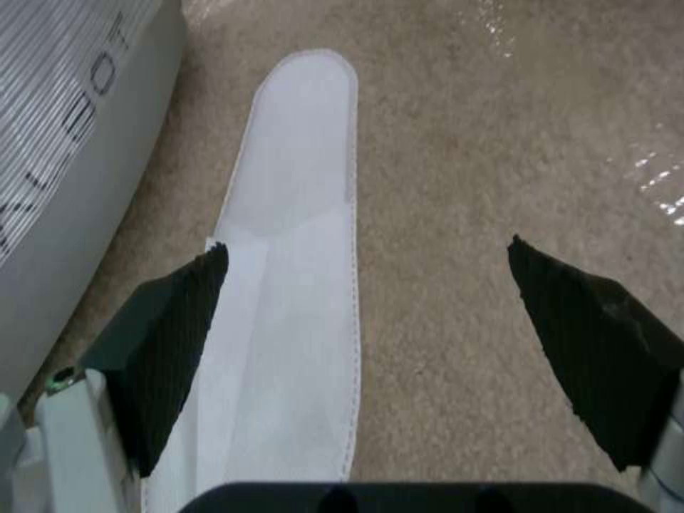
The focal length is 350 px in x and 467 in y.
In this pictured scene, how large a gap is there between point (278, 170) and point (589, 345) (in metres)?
0.191

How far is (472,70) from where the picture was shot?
24.8 centimetres

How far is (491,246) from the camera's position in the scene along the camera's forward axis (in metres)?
0.191

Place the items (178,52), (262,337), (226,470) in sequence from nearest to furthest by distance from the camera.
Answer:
(226,470), (262,337), (178,52)

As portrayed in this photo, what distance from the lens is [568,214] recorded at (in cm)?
19.0

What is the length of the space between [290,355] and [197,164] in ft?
0.515

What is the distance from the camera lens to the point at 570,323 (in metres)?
0.088

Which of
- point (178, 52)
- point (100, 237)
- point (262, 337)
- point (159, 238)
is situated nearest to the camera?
point (262, 337)

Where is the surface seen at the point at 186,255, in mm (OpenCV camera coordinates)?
(-105, -1, 234)

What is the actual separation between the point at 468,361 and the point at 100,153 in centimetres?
21.6

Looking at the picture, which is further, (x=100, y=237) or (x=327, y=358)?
(x=100, y=237)

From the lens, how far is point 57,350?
0.726ft

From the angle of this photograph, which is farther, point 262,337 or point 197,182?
point 197,182

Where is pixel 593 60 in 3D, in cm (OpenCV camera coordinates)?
(16.5, -9.7, 22.8)

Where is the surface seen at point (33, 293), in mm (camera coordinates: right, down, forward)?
(-154, 14, 172)

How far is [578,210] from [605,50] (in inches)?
4.01

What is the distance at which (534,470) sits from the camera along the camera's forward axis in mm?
144

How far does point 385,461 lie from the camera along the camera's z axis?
6.21 inches

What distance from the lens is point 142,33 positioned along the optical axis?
0.745 feet

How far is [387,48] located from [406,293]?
0.162 metres

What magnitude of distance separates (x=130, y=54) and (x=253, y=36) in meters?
0.130

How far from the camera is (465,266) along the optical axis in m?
0.189
